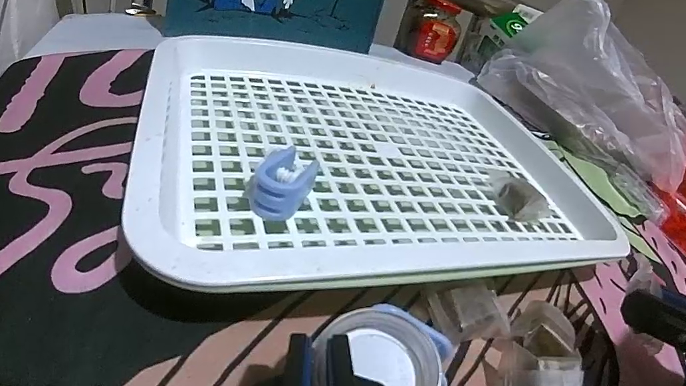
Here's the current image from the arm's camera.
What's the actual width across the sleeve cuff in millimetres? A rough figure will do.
not in frame
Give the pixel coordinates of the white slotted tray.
(378, 269)
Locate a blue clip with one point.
(282, 190)
